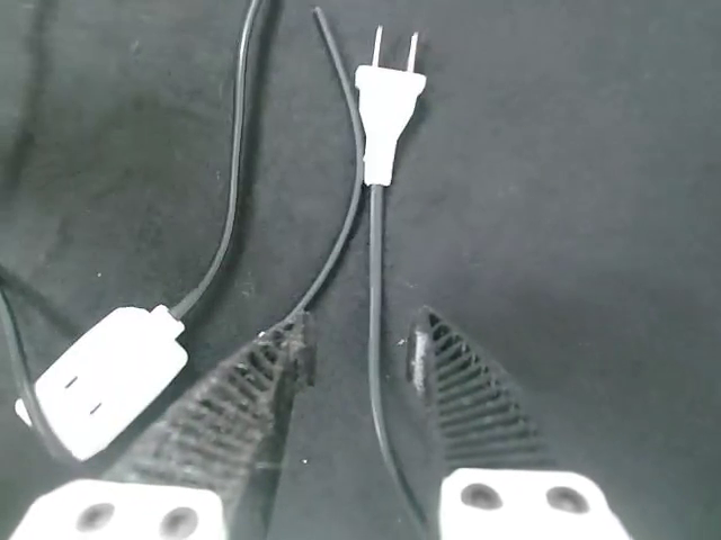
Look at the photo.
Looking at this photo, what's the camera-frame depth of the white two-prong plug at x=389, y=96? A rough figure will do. 7 inches
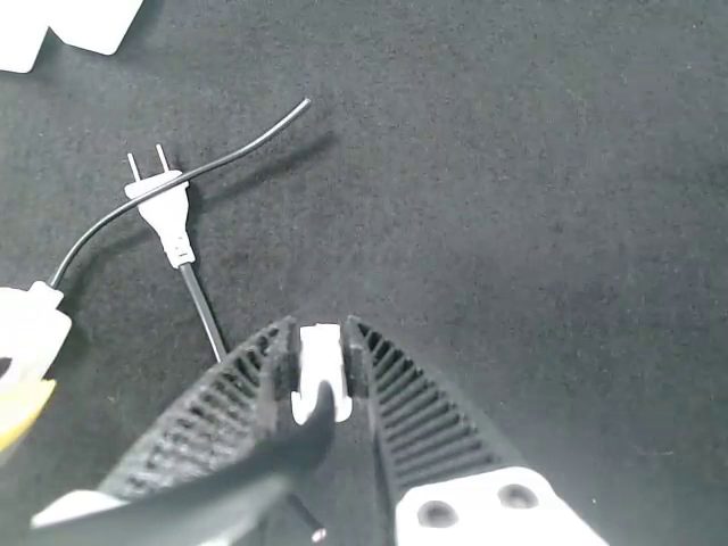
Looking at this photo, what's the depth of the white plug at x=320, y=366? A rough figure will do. 5 inches
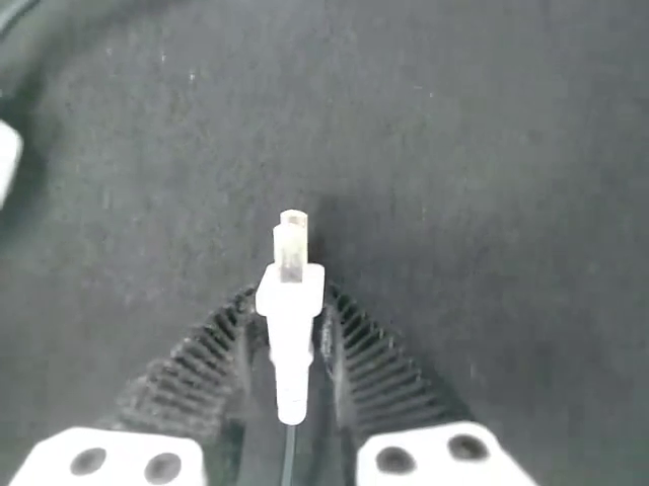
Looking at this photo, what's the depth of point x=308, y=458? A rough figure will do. 5 inches
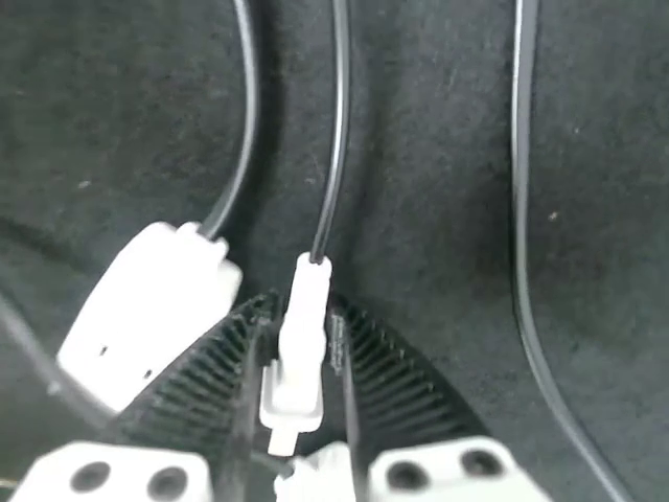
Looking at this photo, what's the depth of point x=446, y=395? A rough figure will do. 4 inches
